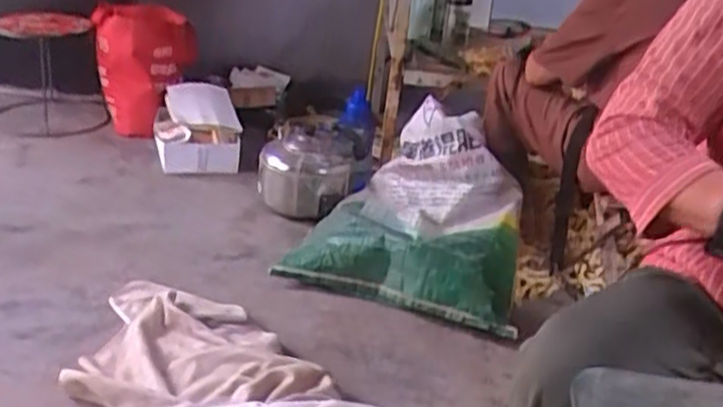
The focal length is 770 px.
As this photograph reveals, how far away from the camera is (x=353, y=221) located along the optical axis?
1.66 m

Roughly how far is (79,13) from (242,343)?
114.7 cm

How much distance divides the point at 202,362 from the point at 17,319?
34.5cm

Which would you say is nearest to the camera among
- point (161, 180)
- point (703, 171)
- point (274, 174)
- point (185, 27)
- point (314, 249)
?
point (703, 171)

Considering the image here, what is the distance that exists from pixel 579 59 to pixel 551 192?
0.34m

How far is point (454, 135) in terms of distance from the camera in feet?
5.31

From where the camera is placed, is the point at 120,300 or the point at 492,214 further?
the point at 492,214

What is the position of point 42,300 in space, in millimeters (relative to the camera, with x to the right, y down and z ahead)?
(-583, 177, 1408)

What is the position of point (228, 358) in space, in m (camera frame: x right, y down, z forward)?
(-0.222, 0.259, 1.287)

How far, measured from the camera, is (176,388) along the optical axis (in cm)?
124.7

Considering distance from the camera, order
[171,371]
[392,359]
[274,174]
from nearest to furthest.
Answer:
[171,371], [392,359], [274,174]

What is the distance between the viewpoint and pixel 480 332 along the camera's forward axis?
1499 millimetres

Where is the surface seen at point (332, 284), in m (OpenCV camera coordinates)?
(-0.057, 0.160, 1.525)

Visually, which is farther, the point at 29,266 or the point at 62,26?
the point at 62,26

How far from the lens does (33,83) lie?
2.11 m

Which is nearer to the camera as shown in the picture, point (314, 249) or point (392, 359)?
point (392, 359)

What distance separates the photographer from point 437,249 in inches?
58.82

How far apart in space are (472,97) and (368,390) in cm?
83.1

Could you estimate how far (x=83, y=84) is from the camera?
6.797 feet

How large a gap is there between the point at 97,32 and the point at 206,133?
409 mm

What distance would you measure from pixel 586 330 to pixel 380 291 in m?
0.82

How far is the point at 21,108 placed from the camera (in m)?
2.09

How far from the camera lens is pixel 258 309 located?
152.1 cm
